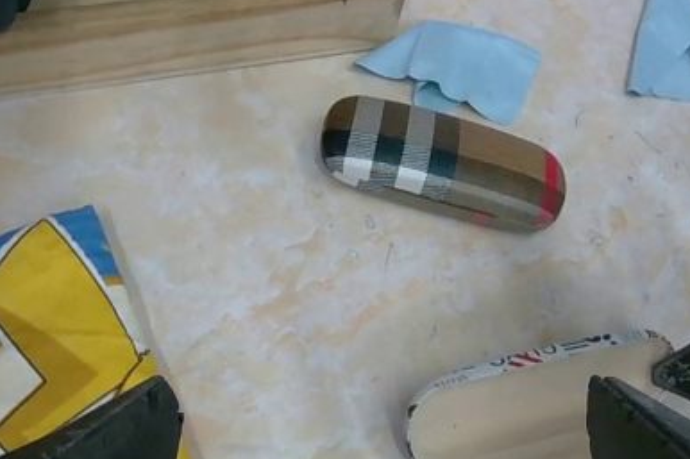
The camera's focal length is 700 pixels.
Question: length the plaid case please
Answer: roughly 15 cm

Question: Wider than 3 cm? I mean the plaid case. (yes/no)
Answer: yes

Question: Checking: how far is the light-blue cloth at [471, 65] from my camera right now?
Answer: roughly 50 cm

